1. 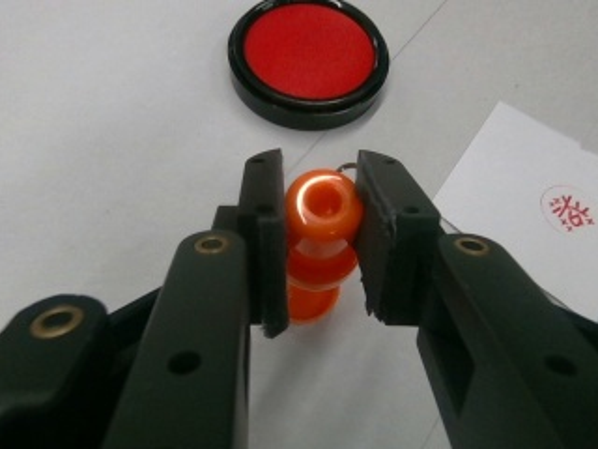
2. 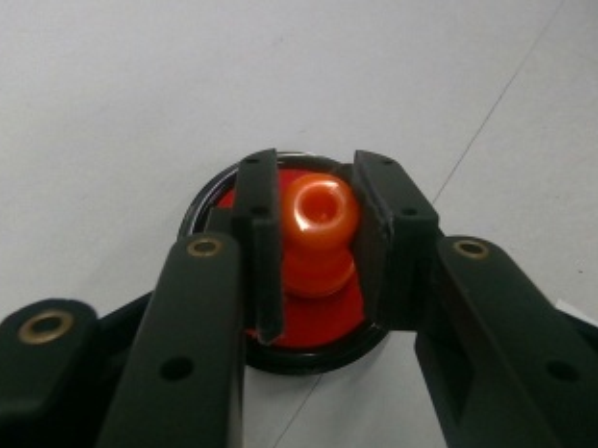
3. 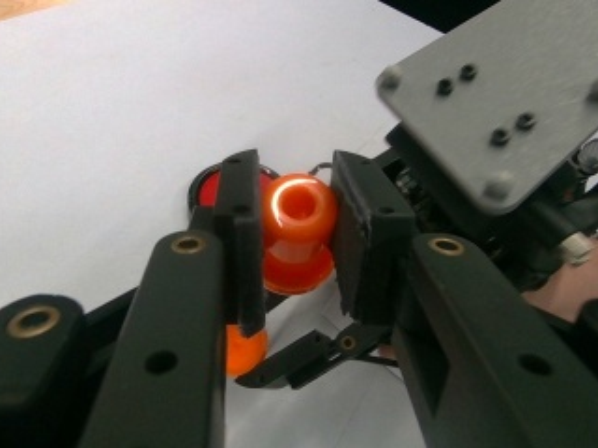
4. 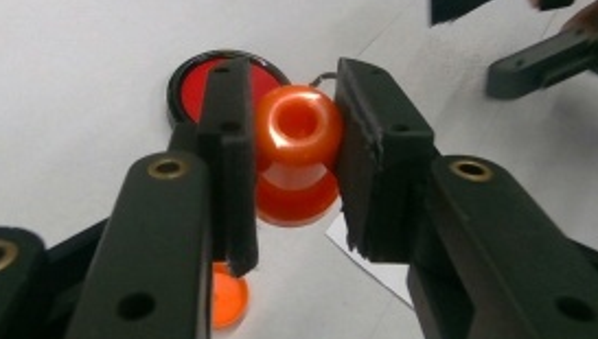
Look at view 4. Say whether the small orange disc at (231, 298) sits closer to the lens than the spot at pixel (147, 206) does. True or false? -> false
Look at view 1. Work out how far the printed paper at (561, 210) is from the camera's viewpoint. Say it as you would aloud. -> one hundred sixty-four millimetres
